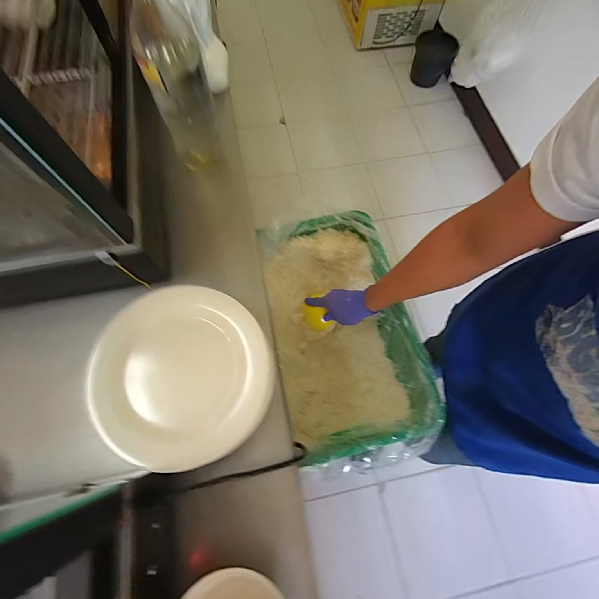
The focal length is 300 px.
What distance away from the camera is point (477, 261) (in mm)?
395

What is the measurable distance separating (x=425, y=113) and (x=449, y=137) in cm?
21.7

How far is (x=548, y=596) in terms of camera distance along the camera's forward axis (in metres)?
1.053

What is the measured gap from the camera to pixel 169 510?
363 mm

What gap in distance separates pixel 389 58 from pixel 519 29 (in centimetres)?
77.1

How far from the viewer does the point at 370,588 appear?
1.056m

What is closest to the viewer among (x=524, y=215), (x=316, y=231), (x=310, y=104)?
(x=524, y=215)

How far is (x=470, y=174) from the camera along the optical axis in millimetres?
1625

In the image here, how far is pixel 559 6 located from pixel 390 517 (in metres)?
2.072

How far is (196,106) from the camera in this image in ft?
1.602

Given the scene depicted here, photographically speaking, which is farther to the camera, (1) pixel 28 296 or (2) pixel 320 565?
(2) pixel 320 565

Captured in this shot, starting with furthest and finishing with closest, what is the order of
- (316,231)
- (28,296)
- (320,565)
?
(320,565) → (316,231) → (28,296)

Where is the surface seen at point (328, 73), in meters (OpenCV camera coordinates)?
(0.169, -1.327, 1.759)

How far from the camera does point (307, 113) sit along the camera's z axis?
66.19 inches

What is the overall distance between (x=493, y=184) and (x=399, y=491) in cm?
159.7

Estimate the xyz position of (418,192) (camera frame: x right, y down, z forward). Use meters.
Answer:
(0.660, -0.595, 1.660)

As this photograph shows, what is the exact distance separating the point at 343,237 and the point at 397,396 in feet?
1.387

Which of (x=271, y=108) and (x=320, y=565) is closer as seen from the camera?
(x=320, y=565)

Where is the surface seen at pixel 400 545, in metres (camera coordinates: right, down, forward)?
(0.391, 0.950, 1.157)

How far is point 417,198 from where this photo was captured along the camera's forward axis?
1.663 metres

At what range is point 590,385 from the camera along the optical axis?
32.0 cm

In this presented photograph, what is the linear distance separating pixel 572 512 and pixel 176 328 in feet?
5.354
